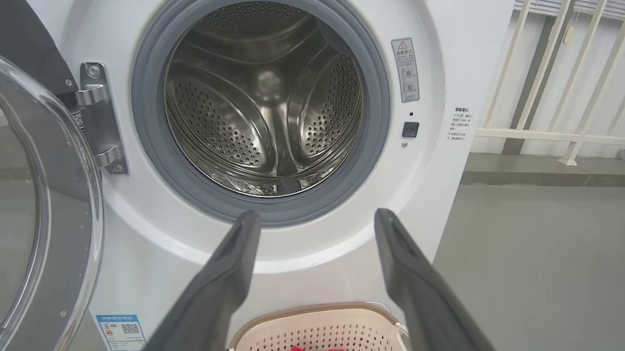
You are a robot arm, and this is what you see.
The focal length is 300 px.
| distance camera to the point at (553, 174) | 134.7cm |
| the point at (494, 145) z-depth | 153.5cm |
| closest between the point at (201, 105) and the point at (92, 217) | The point at (92, 217) |
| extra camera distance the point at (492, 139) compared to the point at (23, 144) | 129.8cm |
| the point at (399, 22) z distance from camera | 34.8cm |
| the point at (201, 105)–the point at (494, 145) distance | 150.2cm |
